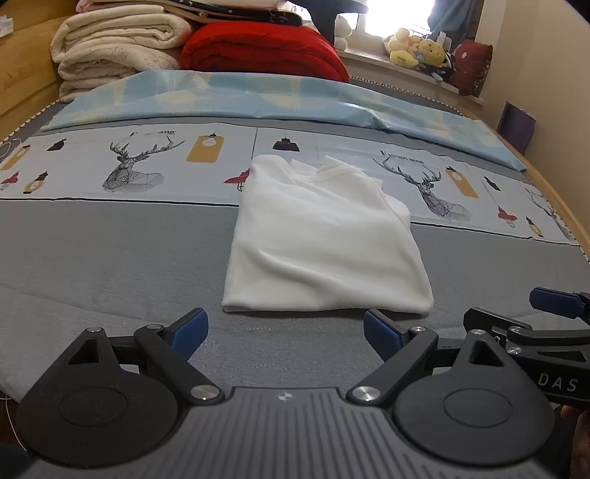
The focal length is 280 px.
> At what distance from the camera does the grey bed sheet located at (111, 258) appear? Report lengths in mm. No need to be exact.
309 millimeters
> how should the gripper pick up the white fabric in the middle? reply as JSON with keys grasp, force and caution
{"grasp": "pinch a raised fold or the edge nearest the gripper", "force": "light", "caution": "lift slowly and avoid catching the grey cover underneath"}
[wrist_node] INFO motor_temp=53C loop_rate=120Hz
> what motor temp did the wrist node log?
The wrist node logged a motor temp of 53C.
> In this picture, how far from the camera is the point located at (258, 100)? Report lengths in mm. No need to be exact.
700 millimeters
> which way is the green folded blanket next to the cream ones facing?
The folded blanket next to the cream ones is red, not green.
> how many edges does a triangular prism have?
Nine edges
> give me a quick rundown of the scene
A gripper with two dark jaws faces a grey-covered bed or platform with a white piece of fabric lying in the middle. Behind it are a patterned strip and a light blue cloth, with folded bedding stacked at the back. Plush toys sit on a ledge by the window at the upper right.
